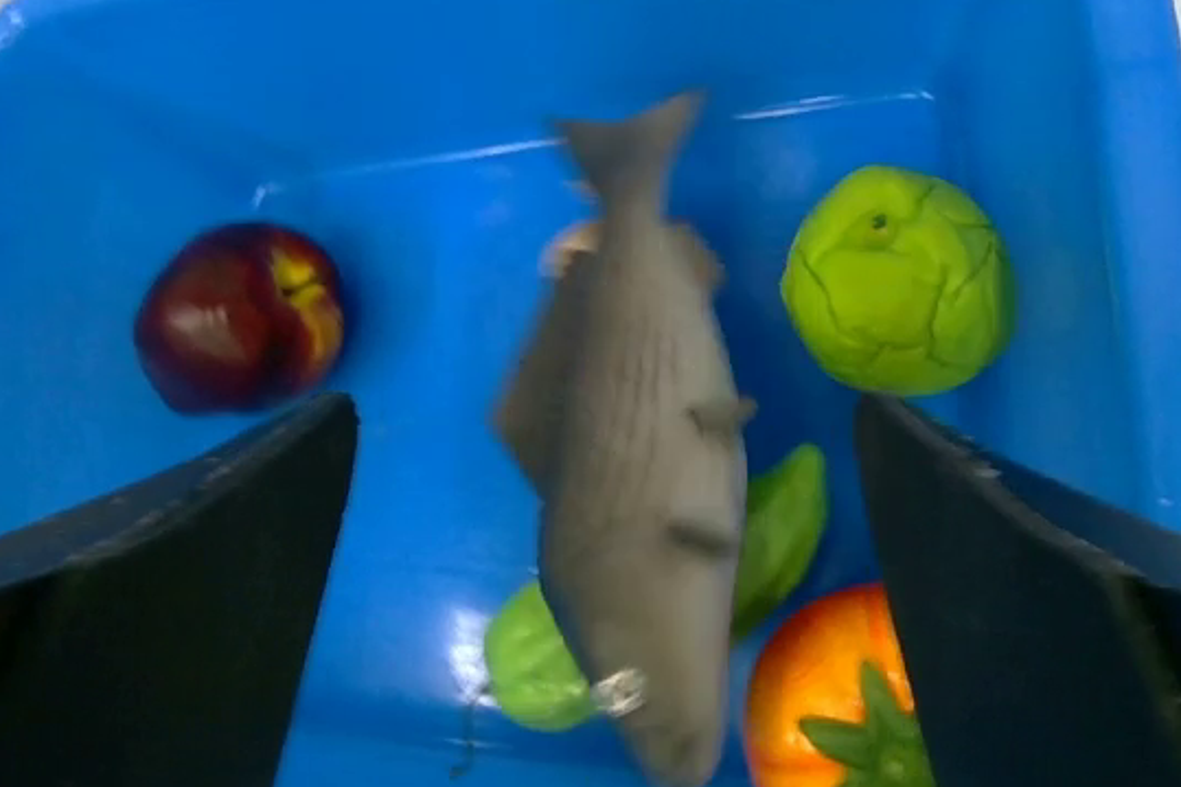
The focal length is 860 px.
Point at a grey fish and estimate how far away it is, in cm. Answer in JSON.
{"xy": [621, 415], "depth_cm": 23.5}
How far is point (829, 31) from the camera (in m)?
0.294
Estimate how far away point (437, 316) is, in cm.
36.1
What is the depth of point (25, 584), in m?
0.068
